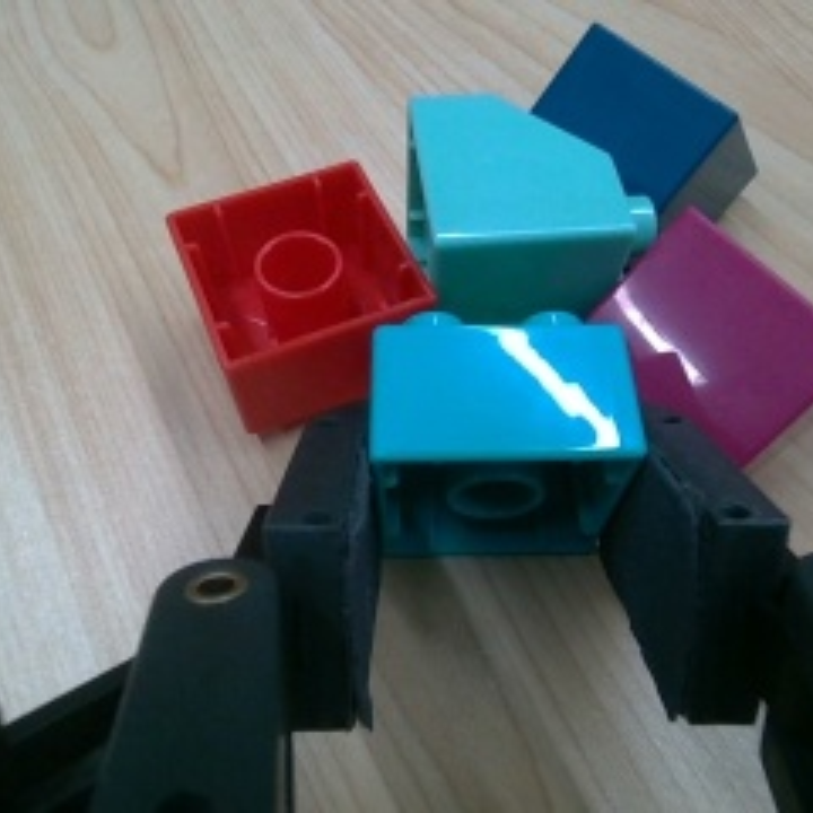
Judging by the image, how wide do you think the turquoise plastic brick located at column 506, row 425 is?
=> 2.7 centimetres
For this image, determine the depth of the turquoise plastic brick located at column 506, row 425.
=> 7.3 centimetres
